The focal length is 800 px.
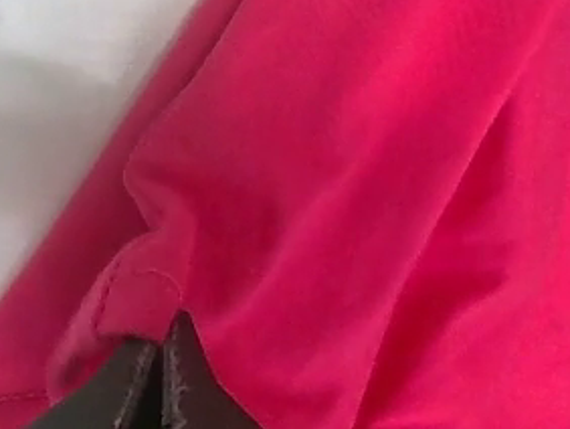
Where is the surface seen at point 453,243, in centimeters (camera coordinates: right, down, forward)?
(4.2, 0.7, 20.5)

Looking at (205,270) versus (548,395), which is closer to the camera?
(205,270)

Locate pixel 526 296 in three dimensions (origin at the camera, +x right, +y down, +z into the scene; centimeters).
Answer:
(6.4, 2.2, 22.2)

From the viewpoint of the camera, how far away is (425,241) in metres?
0.19

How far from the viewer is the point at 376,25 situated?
0.17 metres

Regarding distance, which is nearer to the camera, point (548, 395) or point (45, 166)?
point (45, 166)

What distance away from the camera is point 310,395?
0.616ft

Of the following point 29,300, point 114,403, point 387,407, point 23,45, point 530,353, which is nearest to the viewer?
point 114,403

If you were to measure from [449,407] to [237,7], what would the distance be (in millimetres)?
131

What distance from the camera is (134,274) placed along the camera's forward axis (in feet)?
0.51

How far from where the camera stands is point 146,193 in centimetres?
16.4

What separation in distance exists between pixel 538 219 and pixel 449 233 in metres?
0.03

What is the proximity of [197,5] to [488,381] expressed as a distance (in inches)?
5.81

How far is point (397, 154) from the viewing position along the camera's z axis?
0.583 feet

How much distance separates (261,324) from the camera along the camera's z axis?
0.585 feet

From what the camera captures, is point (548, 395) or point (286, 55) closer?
point (286, 55)

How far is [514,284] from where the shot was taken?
21.2 cm

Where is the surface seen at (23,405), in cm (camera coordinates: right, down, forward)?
(-6.0, 4.4, 17.6)

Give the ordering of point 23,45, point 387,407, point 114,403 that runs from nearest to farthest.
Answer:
1. point 114,403
2. point 23,45
3. point 387,407

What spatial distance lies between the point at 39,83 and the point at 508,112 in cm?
10.8

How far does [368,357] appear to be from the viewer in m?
0.19

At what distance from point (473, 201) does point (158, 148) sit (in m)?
0.08
